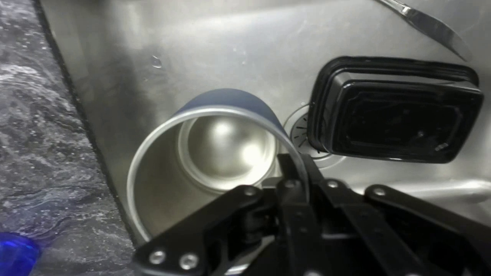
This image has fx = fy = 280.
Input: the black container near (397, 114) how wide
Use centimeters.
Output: 13.6 cm wide.
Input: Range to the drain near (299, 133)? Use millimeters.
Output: Looks like 431 mm.
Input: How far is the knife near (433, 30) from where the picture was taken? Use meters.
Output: Depth: 0.356 m.
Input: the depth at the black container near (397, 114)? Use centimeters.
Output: It's roughly 35.3 cm from the lens.
